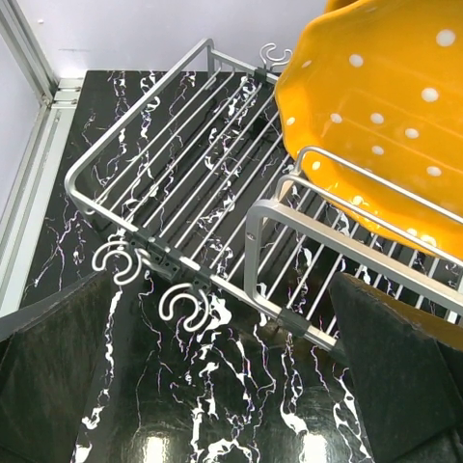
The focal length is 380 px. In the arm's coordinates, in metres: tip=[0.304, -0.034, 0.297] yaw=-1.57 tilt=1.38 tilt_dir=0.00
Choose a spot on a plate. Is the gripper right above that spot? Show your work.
Plate: pixel (415, 89)
Spot straight below the gripper: (226, 386)
Offset right in the image ≈ 0.096 m
Offset up in the image ≈ 0.102 m
Image right, in the arm's axes = (cos(yaw), sin(yaw)) = (cos(-1.57), sin(-1.57)) = (0.001, -1.000)
Image up, in the arm's axes = (-sin(yaw), cos(yaw)) = (1.000, 0.001)
Move = offset right * image right + offset up * image up = 0.096 * (0.001, -1.000) + 0.102 * (1.000, 0.001) = (0.102, -0.096) m
Target = tip + move = (0.304, -0.034) + (0.102, -0.096) = (0.406, -0.130) m
Distance to move = sqrt(0.102^2 + (-0.096)^2) = 0.140 m
Lined up (within 0.02 m)? 0.140 >= 0.02, so no
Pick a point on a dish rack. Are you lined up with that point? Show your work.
Dish rack: pixel (213, 209)
Spot straight below the gripper: (226, 386)
Offset right in the image ≈ -0.019 m
Offset up in the image ≈ 0.220 m
Image right, in the arm's axes = (cos(yaw), sin(yaw)) = (cos(-1.57), sin(-1.57)) = (0.001, -1.000)
Image up, in the arm's axes = (-sin(yaw), cos(yaw)) = (1.000, 0.001)
Move = offset right * image right + offset up * image up = -0.019 * (0.001, -1.000) + 0.220 * (1.000, 0.001) = (0.220, 0.019) m
Target = tip + move = (0.304, -0.034) + (0.220, 0.019) = (0.524, -0.015) m
Distance to move = sqrt(0.220^2 + 0.019^2) = 0.221 m
Lined up (within 0.02 m)? 0.221 >= 0.02, so no
